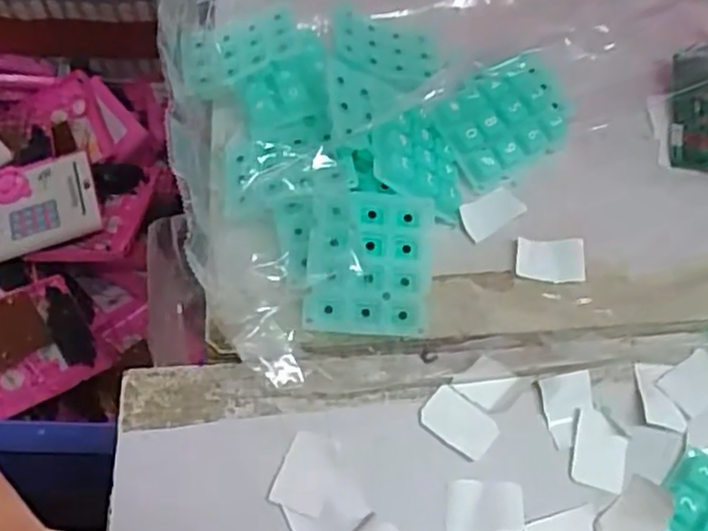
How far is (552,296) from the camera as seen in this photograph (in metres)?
0.312

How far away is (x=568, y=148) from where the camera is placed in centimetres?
35.8

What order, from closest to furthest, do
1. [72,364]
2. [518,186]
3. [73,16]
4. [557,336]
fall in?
[557,336], [518,186], [72,364], [73,16]

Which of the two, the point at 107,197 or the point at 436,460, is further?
the point at 107,197

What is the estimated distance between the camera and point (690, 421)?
291 mm

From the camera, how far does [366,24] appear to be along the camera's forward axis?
1.248 ft

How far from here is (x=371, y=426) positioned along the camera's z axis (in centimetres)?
29.2

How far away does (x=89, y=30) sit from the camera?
3.841ft

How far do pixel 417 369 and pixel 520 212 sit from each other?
9.0cm

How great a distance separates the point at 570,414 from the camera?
0.291m

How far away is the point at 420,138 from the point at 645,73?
13.9 centimetres

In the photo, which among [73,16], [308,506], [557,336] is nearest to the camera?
[308,506]

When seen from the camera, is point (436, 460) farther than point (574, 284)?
No

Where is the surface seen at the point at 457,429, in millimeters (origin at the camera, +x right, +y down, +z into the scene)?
(41, 66, 291)

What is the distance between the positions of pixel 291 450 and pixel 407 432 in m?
0.046

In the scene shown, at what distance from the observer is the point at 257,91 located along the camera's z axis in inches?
13.74

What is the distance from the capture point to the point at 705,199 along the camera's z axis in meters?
0.341

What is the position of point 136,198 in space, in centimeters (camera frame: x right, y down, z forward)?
(-27.7, -8.5, 93.3)

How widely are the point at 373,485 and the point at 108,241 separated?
0.674m

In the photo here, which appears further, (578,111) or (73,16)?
(73,16)

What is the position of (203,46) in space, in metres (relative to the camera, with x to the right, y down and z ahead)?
(-0.073, -0.106, 0.356)

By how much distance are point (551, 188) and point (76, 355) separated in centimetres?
67.6

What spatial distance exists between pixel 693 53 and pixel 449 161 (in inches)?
5.92
